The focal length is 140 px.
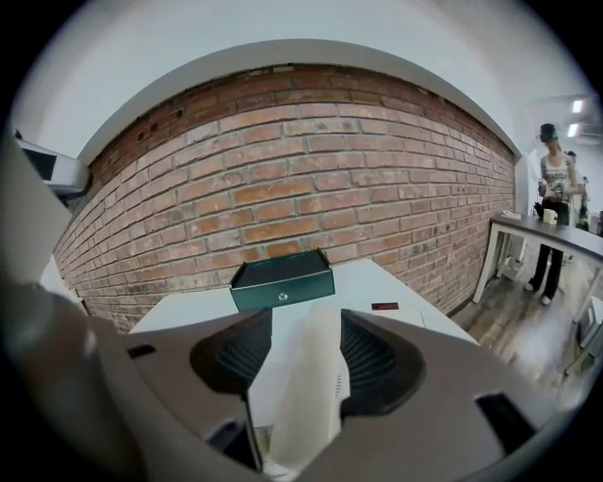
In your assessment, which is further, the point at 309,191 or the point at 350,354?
the point at 309,191

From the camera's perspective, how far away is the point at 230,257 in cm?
42.9

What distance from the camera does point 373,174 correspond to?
419 mm

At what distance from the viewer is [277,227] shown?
424 mm

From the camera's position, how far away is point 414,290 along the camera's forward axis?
1.887 feet

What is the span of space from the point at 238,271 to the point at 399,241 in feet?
1.862

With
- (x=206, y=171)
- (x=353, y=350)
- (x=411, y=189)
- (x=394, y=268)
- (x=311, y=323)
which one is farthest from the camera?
(x=394, y=268)

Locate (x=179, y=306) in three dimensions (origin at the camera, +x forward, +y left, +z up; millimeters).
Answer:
(360, 415, -220)

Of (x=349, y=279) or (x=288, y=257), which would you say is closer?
(x=349, y=279)

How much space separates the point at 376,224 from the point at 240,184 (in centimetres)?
45.8

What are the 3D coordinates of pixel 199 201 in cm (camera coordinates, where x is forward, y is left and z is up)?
(37.5, 32.3, 12.0)

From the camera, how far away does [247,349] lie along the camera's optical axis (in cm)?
6.0

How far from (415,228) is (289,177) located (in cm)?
51.8

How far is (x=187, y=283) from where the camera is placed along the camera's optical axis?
16.98 inches

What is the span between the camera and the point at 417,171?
43.4 cm

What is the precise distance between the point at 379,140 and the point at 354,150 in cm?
10.9

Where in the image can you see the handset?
(307,377)

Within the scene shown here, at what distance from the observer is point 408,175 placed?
0.433m
